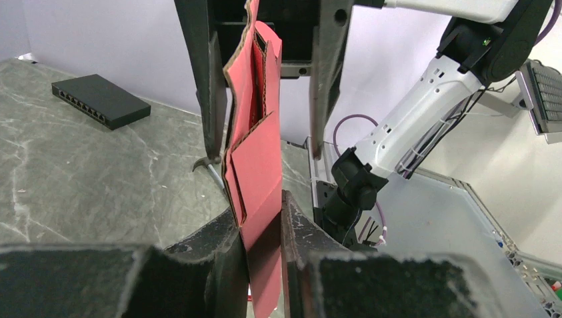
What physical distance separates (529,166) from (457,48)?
98.8 cm

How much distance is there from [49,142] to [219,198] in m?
0.30

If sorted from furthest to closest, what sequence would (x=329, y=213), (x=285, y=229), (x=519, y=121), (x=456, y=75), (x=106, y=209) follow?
(x=519, y=121)
(x=329, y=213)
(x=106, y=209)
(x=456, y=75)
(x=285, y=229)

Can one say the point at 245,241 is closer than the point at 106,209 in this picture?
Yes

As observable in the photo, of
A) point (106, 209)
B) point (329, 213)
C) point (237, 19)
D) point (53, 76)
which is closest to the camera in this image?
point (237, 19)

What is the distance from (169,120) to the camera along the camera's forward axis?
2.128ft

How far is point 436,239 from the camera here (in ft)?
2.11

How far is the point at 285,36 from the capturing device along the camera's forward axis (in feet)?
0.65

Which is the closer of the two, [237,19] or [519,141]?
[237,19]

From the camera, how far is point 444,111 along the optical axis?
41.9cm

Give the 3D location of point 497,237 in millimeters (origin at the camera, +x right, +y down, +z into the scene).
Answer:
(565, 204, 745)

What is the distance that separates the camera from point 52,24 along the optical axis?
646 mm

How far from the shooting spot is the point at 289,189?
0.61m

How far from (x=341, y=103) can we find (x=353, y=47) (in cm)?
14.3

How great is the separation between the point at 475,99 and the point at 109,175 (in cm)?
83.3

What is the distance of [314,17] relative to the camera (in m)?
0.19

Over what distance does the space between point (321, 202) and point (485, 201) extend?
94.9 centimetres

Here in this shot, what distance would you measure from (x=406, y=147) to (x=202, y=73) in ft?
1.23

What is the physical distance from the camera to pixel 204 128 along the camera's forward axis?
165mm

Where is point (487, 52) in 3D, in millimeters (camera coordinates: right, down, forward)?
(264, -136, 365)

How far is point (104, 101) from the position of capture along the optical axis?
0.58 metres

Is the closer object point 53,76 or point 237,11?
point 237,11

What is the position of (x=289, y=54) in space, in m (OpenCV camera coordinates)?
(0.006, -0.075, 0.207)
